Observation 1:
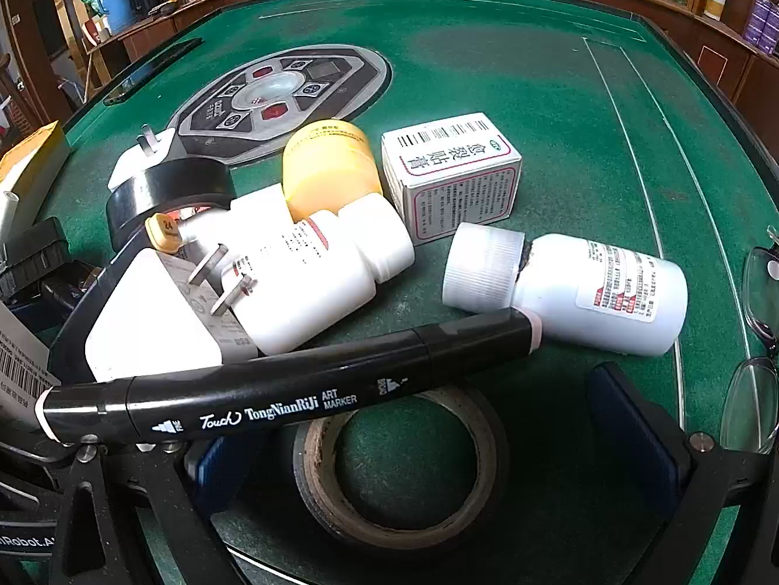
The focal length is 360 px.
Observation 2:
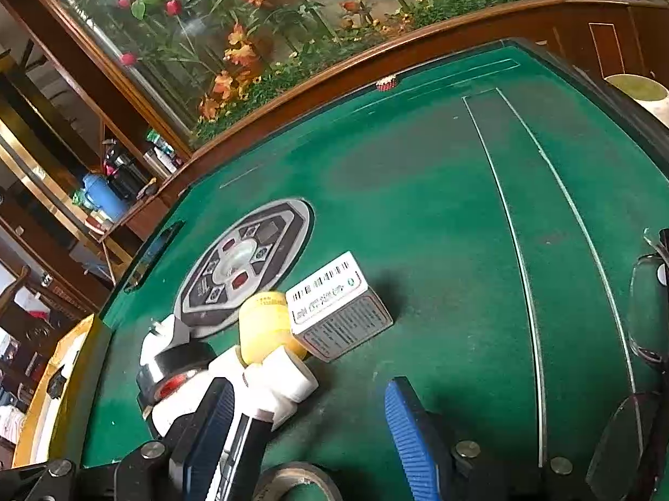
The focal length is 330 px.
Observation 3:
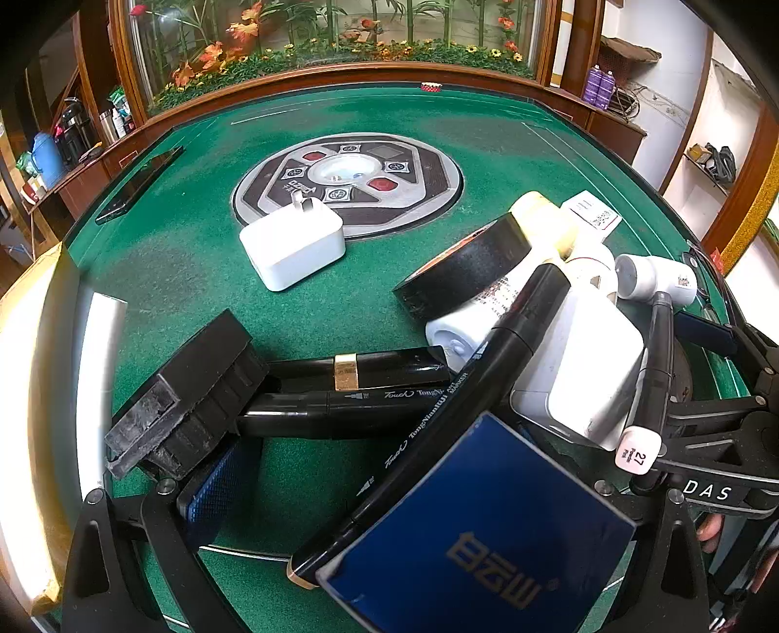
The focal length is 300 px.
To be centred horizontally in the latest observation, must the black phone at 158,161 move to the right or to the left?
right
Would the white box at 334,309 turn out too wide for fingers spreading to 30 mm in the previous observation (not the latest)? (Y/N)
Y.
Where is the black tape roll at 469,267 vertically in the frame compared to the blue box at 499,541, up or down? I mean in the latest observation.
up
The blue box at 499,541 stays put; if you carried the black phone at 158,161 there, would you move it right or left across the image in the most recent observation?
right
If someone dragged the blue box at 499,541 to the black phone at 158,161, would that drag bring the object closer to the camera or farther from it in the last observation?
farther
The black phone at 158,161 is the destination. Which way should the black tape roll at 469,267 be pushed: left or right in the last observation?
left
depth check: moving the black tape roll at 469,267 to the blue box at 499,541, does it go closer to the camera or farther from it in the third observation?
closer
